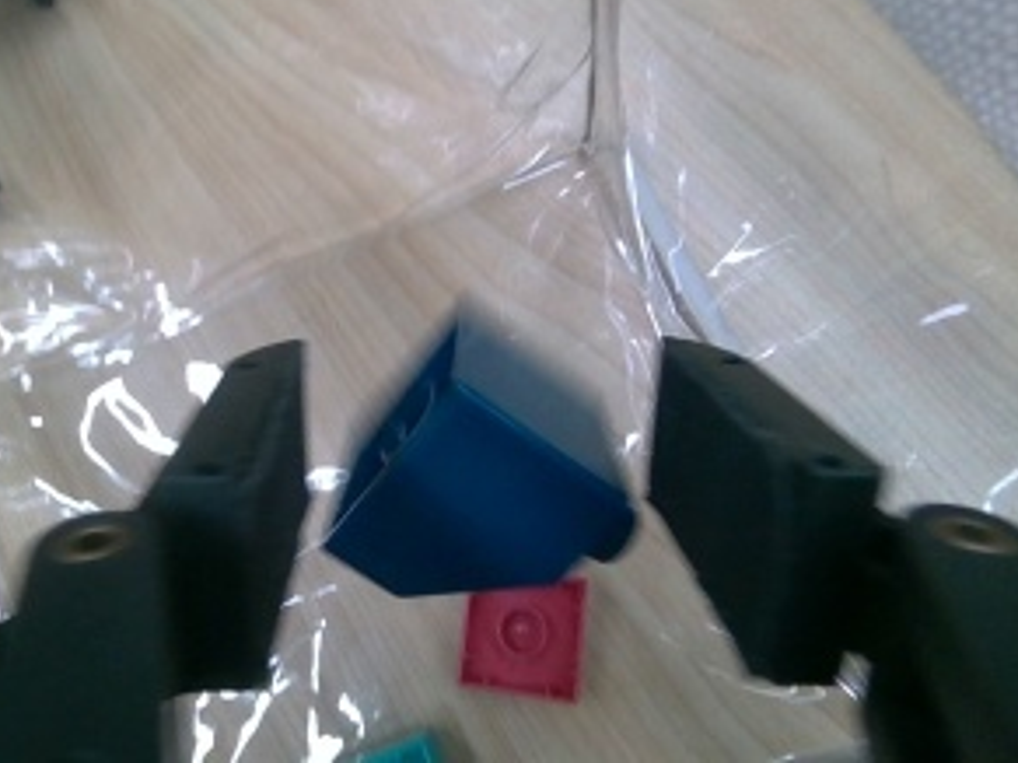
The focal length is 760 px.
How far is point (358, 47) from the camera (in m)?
0.273
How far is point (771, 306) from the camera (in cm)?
22.8
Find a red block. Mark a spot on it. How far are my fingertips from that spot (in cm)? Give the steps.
Where the fingertips would meet: pixel (475, 387), depth ≈ 11.2 cm
Red block: pixel (522, 638), depth ≈ 20.2 cm
Ahead = object depth − fingertip depth = 20.2 − 11.2 = 9.0 cm
Right of the fingertips ≈ 2.0 cm
Down from the fingertips ≈ 7.2 cm
Distance = √(ahead² + right² + down²) = √(9.0² + 2.0² + 7.2²) = 11.7 cm
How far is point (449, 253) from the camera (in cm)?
24.6
